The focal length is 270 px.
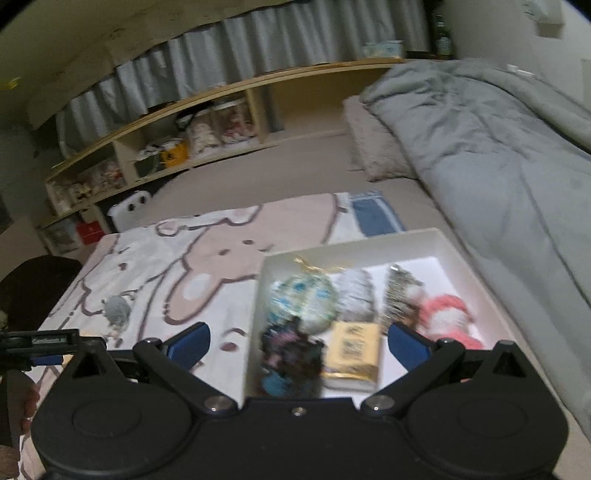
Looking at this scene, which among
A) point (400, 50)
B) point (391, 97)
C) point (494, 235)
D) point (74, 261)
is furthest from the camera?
point (74, 261)

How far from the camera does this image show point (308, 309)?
12.97 inches

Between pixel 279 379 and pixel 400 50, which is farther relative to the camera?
pixel 400 50

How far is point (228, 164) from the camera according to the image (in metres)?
1.019

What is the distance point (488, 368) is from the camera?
0.062 metres

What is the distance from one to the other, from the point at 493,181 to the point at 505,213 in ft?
0.270

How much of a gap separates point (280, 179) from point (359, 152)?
260 millimetres

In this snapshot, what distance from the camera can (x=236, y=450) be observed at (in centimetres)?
4.1

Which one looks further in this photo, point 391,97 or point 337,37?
point 337,37

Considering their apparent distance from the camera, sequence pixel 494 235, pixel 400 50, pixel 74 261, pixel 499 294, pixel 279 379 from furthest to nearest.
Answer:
pixel 74 261, pixel 400 50, pixel 494 235, pixel 499 294, pixel 279 379

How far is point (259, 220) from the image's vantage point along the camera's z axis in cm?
58.6

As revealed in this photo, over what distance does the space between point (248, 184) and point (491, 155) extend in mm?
671

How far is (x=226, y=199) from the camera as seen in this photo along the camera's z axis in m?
0.758

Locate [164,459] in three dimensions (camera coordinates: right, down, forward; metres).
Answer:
(-0.025, 0.037, 0.035)

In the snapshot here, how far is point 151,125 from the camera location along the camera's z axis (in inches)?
47.76

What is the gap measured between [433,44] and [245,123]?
1.034 m

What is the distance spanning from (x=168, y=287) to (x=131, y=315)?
8.9 cm

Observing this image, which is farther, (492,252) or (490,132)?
(490,132)

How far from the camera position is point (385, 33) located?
0.957 meters

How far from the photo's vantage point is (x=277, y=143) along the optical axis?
42.04 inches

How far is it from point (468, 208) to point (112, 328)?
658mm

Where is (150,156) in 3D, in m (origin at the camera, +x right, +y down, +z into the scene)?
(-0.744, -0.492, 1.140)

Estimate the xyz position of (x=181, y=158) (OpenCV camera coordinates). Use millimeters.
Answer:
(-569, -462, 1151)
